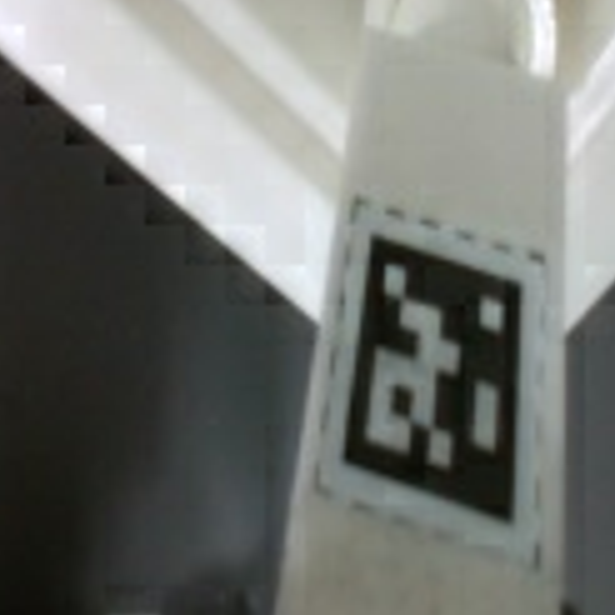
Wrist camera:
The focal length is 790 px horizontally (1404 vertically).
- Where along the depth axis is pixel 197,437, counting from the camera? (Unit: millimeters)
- 252 millimeters or so.
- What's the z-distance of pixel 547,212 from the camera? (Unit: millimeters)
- I'd estimate 88 millimeters.
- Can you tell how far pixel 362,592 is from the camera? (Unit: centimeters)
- 7.7 centimeters, roughly.
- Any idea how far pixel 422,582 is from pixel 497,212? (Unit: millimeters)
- Around 26 millimeters.
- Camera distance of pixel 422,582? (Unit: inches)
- About 3.0 inches.
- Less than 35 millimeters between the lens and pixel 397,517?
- no
